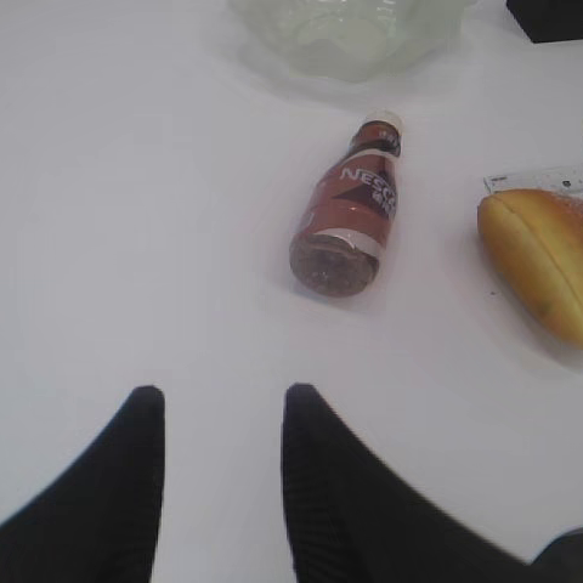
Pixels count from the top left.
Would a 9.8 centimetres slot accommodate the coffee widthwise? yes
